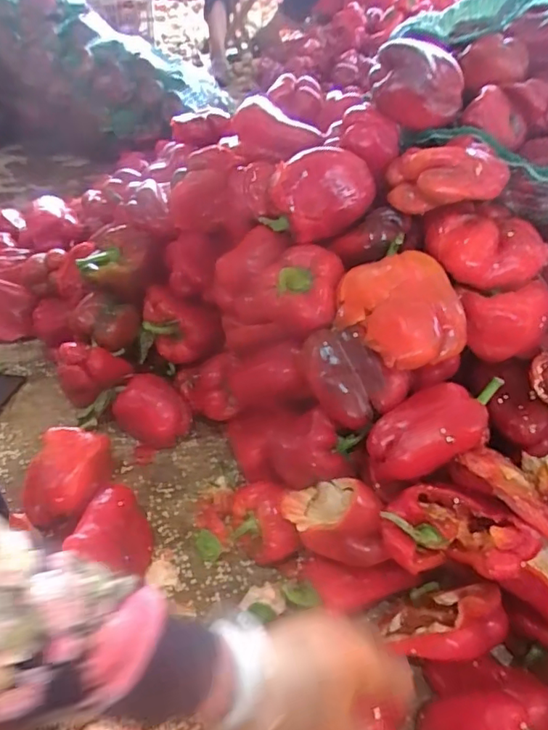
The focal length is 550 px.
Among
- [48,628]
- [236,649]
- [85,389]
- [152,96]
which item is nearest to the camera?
[48,628]

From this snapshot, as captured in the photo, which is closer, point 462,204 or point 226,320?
point 462,204

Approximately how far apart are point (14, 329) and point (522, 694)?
2.631 feet

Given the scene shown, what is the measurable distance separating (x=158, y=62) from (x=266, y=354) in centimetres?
121.9

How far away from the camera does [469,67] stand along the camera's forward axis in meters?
0.760

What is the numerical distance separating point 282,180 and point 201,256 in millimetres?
157

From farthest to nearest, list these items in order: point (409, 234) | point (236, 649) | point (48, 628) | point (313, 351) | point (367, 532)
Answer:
point (409, 234) → point (313, 351) → point (367, 532) → point (236, 649) → point (48, 628)

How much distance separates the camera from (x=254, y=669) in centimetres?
34.0

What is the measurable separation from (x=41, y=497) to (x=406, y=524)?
0.379 meters

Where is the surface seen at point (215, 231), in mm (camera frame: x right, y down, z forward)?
(-78, -179, 741)

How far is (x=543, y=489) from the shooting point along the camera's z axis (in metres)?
0.550

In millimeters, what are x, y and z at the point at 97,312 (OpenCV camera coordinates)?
(-237, -71, 741)

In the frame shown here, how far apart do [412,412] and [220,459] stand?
296mm

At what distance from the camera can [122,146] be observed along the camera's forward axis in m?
1.551

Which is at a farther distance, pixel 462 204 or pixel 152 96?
pixel 152 96

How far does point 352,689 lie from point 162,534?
0.324m

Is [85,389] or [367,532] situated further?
[85,389]

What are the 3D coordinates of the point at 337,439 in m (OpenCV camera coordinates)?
(0.066, 0.078, 0.574)

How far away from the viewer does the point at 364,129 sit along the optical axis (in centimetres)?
65.0

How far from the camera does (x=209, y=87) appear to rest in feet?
5.478

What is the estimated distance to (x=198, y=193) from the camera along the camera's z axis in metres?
0.724

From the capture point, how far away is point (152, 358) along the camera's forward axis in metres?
0.775

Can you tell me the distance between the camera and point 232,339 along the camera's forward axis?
2.291ft
